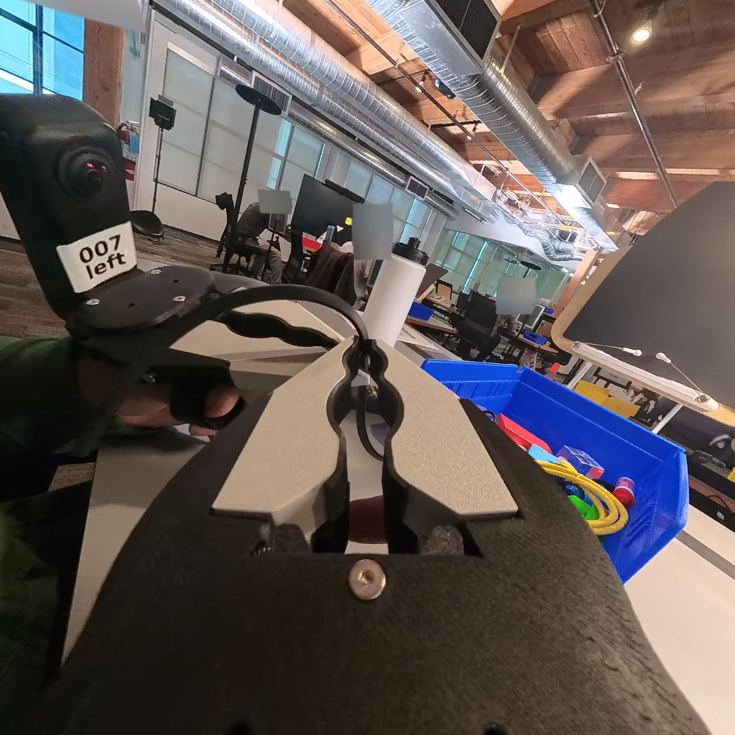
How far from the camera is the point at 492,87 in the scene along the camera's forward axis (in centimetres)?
264.3

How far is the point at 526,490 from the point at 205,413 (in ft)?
0.496

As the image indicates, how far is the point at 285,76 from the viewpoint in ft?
13.958

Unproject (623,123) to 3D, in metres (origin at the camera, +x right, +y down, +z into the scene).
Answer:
(3.042, -2.896, 3.660)

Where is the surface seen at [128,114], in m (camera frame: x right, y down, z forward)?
(-3.267, -3.455, 4.207)

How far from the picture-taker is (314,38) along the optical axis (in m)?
3.675

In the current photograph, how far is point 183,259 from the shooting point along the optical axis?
4090mm

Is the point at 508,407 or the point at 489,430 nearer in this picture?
the point at 489,430

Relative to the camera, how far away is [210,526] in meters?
0.061

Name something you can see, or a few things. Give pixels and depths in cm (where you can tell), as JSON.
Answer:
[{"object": "yellow cable", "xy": [614, 511]}, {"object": "white bottle", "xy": [394, 301], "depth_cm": 50.4}, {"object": "blue bin", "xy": [613, 438], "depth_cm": 41.6}]

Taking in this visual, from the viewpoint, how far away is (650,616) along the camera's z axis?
25.0cm

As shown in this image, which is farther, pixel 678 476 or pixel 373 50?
pixel 373 50

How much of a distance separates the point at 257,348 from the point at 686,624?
0.404m

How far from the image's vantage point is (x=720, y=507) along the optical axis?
1199mm

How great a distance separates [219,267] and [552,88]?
4434mm

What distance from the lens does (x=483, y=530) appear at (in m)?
0.062

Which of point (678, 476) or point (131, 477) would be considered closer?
point (131, 477)

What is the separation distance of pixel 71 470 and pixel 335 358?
508 millimetres
